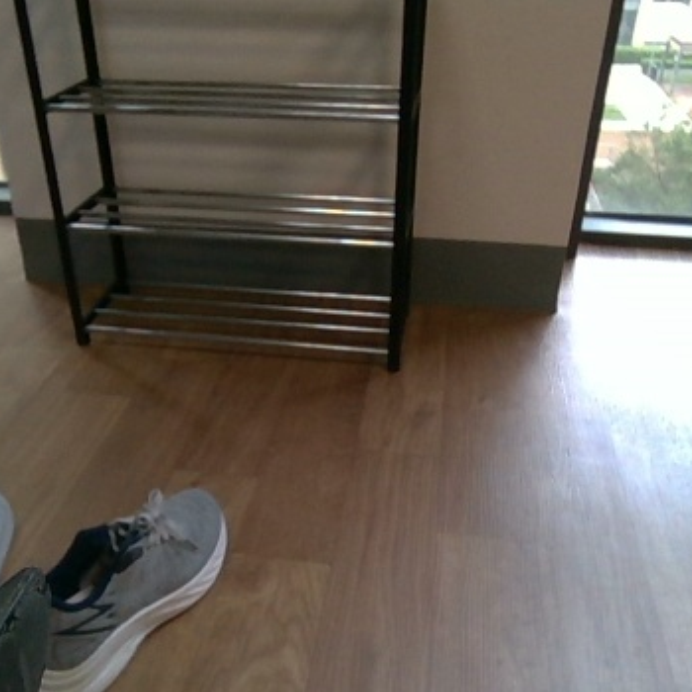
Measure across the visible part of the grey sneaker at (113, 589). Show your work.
Real size ≈ 10.9 cm
Endpoints: (70, 545), (153, 630)
Size in pixels = √((153 − 70)² + (630 − 545)²) = 119 px
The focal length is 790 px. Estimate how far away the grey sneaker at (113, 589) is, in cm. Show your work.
Distance from the camera = focal length × real size ÷ size in pixels = 790 × 10.9 ÷ 119 = 72.4 cm
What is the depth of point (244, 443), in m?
1.02
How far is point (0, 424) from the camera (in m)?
1.05
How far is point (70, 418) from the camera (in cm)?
106.4
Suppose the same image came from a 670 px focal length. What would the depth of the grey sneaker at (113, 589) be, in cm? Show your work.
Distance from the camera = focal length × real size ÷ size in pixels = 670 × 10.9 ÷ 119 = 61.4 cm
